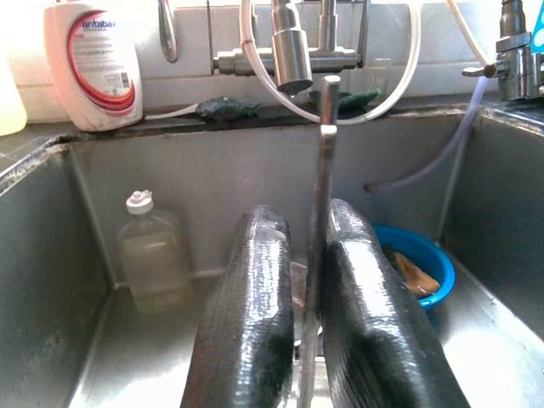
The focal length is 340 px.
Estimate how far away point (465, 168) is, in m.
0.462
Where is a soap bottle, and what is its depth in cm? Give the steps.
Position in the image: (151, 246)
Endpoints: (119, 256), (185, 244)
Size in pixels = sqrt((185 - 119)^2 + (256 - 244)^2) = 67 px
Physical size: about 7.7 cm
Depth = focal length * physical size / size in pixels = 340 * 7.7 / 67 = 39.1 cm
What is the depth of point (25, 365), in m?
0.282
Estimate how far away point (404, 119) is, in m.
0.438
